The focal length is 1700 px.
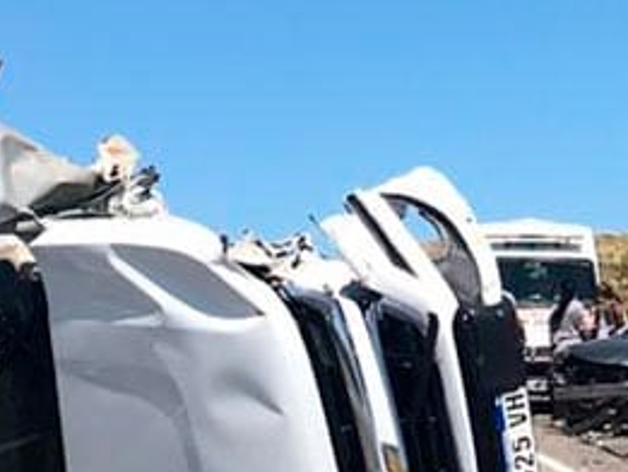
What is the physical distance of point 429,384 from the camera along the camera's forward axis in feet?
17.2

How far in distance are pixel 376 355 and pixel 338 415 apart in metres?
0.28

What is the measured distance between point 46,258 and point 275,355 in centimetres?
76

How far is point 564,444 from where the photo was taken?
1875 cm

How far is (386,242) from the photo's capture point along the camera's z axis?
5.51 metres

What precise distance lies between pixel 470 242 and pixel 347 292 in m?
0.66

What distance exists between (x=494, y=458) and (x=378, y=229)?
842 millimetres

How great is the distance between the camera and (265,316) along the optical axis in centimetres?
472

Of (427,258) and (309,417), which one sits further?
(427,258)

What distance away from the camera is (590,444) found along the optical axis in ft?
61.0

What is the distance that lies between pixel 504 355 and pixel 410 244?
471mm

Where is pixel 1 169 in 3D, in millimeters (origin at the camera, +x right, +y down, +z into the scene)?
(-925, -193, 5127)

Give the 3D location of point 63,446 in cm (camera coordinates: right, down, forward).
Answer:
(-72, 61, 493)

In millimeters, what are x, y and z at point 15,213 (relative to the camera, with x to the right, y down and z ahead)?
(-885, -65, 5132)

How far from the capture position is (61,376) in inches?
194

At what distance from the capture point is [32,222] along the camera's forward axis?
201 inches

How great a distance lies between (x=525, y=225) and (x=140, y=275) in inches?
827

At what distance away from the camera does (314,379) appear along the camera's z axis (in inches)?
187

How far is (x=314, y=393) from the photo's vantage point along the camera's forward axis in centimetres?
472
